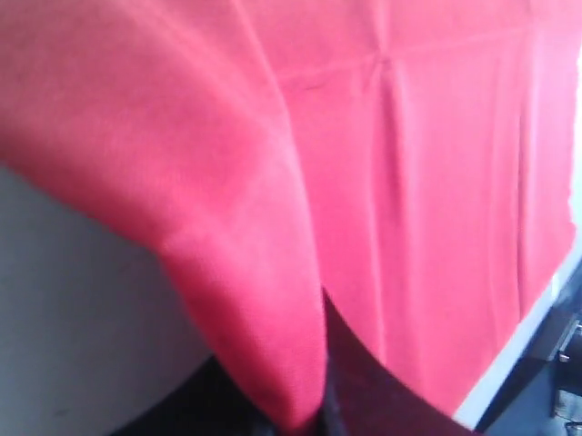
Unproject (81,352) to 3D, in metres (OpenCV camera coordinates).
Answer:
(-0.063, 0.047, 0.136)

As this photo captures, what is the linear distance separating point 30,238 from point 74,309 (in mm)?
25

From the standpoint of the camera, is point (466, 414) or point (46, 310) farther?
point (466, 414)

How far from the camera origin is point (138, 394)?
0.500 ft

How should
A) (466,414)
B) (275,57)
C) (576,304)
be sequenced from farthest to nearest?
(576,304) → (466,414) → (275,57)

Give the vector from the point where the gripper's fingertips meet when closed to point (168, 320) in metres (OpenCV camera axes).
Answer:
(-0.044, 0.011, 0.038)

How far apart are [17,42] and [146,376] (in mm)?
110

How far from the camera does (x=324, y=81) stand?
199mm

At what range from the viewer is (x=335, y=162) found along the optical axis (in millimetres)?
211

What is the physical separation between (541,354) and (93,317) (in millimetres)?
508

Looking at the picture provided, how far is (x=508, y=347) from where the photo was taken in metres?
0.46

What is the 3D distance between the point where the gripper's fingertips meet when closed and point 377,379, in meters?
0.05

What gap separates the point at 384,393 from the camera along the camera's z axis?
0.07 metres

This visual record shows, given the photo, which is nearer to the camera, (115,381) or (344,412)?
(344,412)

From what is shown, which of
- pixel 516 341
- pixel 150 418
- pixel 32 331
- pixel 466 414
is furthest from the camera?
pixel 516 341

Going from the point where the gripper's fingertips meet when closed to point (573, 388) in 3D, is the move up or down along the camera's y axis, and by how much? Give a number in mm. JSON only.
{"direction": "down", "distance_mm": 180}

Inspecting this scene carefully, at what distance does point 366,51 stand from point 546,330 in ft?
1.53

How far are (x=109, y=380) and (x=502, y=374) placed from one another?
42.9cm

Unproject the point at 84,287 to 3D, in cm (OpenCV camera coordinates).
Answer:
(-6.1, 2.7, 13.5)

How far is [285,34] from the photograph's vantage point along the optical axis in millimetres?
179

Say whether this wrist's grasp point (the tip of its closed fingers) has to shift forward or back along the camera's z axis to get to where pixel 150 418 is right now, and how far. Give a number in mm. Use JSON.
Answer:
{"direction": "back", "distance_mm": 58}

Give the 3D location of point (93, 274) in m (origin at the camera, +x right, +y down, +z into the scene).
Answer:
(-0.059, 0.023, 0.136)

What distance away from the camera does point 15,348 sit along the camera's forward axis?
123 mm

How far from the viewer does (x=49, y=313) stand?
128 millimetres

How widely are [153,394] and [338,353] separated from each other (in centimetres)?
10.1

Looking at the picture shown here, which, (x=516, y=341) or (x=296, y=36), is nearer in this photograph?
(x=296, y=36)

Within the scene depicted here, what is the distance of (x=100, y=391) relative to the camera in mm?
142
